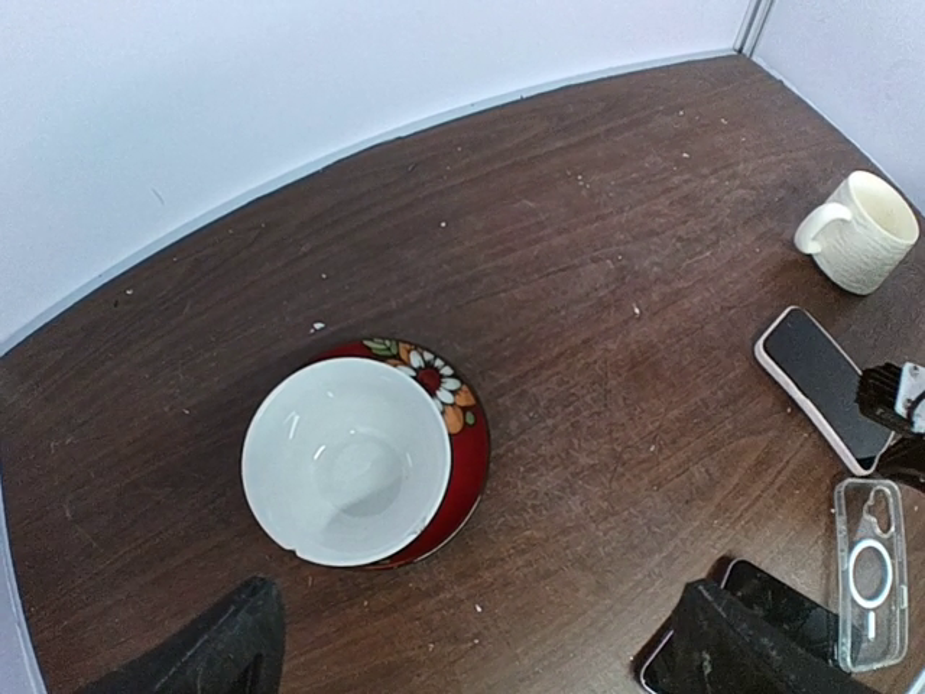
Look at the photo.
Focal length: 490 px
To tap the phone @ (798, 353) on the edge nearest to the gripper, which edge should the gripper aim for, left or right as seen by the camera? left
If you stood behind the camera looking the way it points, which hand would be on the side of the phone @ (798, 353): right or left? right
